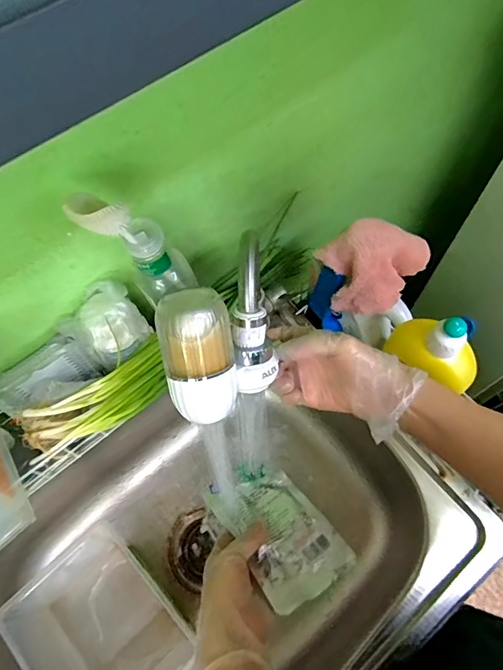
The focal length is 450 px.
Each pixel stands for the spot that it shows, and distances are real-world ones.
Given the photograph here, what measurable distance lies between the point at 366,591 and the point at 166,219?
0.53 m

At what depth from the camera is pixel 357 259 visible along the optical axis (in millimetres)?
499

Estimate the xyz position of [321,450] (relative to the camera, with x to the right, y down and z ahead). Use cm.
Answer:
(10.7, 17.8, 69.3)

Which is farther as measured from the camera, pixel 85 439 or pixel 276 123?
pixel 85 439

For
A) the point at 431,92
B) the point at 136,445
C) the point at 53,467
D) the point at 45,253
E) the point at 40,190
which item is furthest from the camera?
the point at 136,445

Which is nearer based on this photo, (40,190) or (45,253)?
(40,190)

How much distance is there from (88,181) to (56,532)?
1.660 ft

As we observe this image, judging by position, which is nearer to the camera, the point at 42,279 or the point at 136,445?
the point at 42,279

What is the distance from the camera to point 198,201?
51.7cm

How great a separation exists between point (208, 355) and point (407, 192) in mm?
561

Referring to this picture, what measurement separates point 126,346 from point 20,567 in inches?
13.98

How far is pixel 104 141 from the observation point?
1.284ft

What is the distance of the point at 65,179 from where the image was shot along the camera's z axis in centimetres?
40.4

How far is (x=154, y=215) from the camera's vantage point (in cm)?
48.9

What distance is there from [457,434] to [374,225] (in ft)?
0.80

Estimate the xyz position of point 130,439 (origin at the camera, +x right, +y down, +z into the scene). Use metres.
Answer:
(-0.200, 0.174, 0.749)

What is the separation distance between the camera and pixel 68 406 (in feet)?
1.65

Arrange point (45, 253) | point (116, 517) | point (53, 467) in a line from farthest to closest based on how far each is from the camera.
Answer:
point (116, 517) → point (53, 467) → point (45, 253)

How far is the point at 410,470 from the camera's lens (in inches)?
21.31

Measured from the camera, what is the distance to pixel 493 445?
355 millimetres

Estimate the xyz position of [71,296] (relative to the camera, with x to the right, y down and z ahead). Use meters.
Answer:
(-0.209, -0.044, 0.521)

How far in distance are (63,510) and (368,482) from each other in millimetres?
454

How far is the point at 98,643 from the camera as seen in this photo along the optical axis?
610 mm
